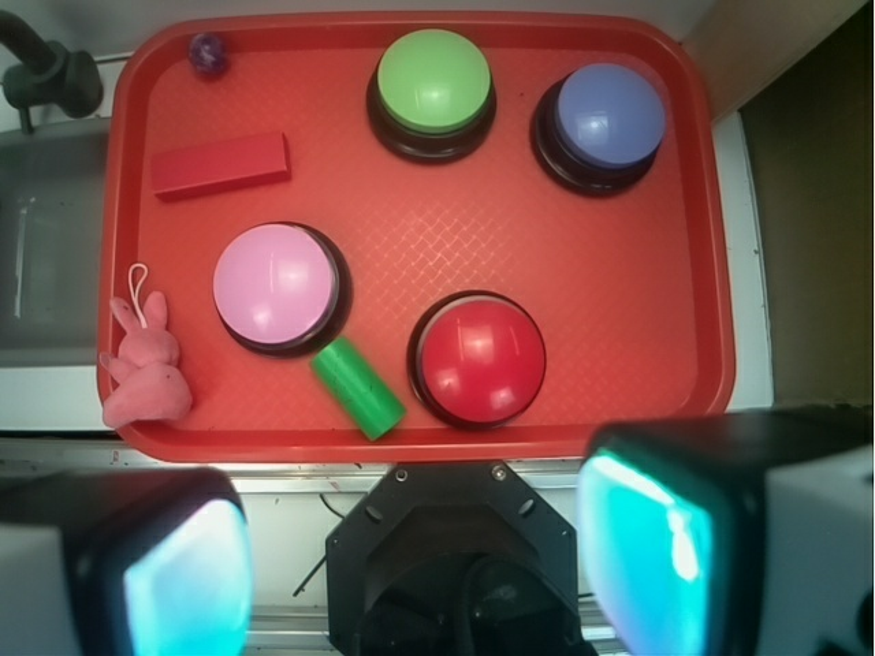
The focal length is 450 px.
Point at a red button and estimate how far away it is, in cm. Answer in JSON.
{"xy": [481, 358], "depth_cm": 25.4}
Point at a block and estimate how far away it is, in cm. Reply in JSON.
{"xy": [220, 166], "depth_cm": 28.5}
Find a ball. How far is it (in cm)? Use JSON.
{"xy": [205, 52], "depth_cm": 28.5}
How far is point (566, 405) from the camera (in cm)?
29.2
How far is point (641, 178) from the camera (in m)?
0.297
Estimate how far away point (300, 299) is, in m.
0.261
